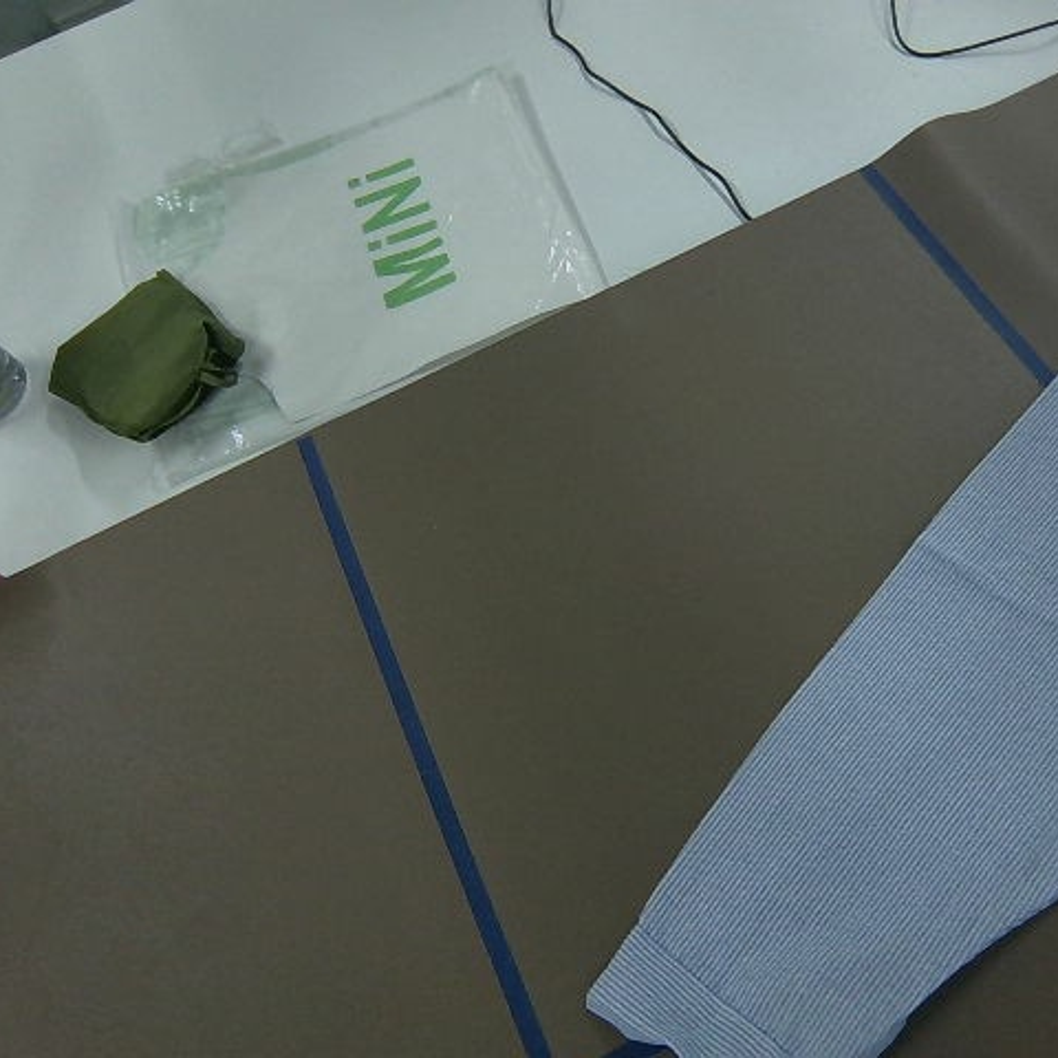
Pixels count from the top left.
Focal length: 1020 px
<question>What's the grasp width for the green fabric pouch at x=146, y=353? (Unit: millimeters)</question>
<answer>Roughly 117 mm.</answer>
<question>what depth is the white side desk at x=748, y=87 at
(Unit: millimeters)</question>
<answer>Roughly 871 mm.</answer>
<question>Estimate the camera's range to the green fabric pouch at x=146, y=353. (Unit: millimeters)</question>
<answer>Roughly 757 mm.</answer>
